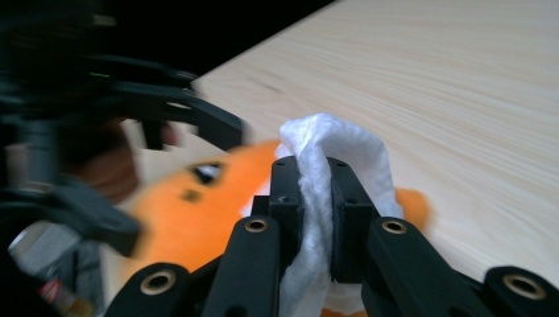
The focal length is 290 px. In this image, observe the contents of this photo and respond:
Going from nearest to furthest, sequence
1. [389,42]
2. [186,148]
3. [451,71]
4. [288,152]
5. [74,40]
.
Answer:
[288,152]
[74,40]
[451,71]
[186,148]
[389,42]

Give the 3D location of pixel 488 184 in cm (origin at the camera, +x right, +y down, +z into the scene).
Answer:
(14.5, 1.8, 19.8)

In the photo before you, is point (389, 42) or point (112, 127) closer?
point (112, 127)

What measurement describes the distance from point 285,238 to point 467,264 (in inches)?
5.74

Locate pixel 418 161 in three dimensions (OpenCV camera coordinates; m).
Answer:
(0.113, 0.003, 0.231)

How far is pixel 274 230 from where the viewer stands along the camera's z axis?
0.07 metres

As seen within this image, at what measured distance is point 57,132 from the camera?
144 mm

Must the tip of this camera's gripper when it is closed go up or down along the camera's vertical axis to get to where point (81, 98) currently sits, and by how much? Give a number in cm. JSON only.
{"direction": "up", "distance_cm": 3.9}

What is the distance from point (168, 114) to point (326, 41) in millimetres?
371

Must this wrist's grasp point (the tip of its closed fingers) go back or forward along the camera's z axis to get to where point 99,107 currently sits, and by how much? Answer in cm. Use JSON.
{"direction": "forward", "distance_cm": 5.1}

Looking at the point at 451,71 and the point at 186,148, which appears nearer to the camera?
the point at 451,71

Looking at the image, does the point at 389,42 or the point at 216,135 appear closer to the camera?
the point at 216,135

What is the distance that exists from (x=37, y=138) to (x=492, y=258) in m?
0.25

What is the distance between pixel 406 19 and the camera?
43.8 centimetres

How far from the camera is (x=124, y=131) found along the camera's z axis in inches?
7.23

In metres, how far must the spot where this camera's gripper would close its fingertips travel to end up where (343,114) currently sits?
0.21

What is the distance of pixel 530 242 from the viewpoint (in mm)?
164

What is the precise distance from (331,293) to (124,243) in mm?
67

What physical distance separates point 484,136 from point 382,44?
0.738 ft

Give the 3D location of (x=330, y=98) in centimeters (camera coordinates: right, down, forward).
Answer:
(6.1, -7.1, 34.0)

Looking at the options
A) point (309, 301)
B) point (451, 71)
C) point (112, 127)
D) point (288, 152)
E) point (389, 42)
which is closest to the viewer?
point (309, 301)

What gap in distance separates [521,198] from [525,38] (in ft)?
0.74

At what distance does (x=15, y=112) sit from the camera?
0.14 metres

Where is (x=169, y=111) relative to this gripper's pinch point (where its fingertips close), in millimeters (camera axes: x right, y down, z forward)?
(-73, -34, 55)

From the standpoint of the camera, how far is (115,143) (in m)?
0.18

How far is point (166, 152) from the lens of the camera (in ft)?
1.20

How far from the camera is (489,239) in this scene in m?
0.17
